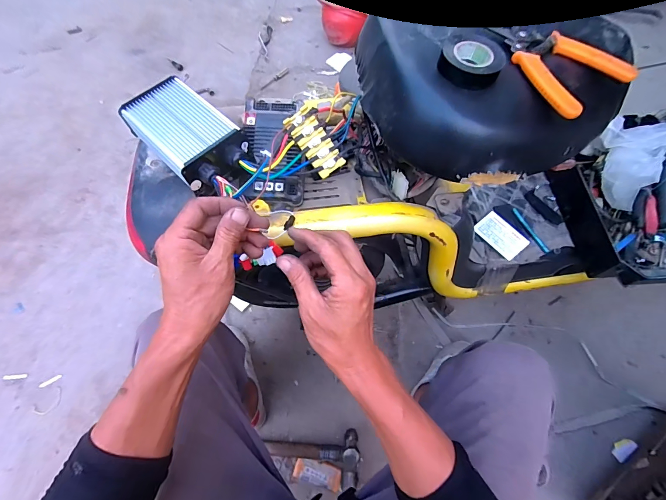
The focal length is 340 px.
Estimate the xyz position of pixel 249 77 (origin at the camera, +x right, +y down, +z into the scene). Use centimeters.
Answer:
(-35.6, -73.1, 142.5)

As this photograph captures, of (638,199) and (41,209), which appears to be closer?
(638,199)

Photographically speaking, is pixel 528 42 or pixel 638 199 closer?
pixel 528 42

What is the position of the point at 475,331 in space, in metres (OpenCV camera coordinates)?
(0.386, 0.221, 0.909)

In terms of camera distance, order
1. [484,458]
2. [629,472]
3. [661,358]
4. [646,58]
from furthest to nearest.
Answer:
[646,58]
[661,358]
[629,472]
[484,458]

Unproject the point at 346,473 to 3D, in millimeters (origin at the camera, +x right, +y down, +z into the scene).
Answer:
(31, 508, 763)

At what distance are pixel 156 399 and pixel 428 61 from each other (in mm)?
425

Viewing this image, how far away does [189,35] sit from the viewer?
1525 millimetres

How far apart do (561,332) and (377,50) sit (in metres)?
0.88

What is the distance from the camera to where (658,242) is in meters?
0.58

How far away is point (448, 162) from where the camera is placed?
0.34m

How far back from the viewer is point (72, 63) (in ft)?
4.86

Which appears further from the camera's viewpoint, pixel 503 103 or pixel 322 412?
pixel 322 412

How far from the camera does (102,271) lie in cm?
104.9

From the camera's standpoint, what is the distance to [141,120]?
455 mm

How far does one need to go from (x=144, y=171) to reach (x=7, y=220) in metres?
1.04

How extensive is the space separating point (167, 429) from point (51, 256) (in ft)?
3.33

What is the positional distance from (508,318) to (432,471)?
2.364 feet

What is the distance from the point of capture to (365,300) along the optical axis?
31.8 cm

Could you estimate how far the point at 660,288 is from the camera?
87.4 cm

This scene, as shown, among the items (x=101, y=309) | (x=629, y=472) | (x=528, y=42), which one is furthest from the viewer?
(x=101, y=309)

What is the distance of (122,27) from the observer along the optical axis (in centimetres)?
159.3

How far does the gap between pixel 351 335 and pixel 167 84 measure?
419 millimetres
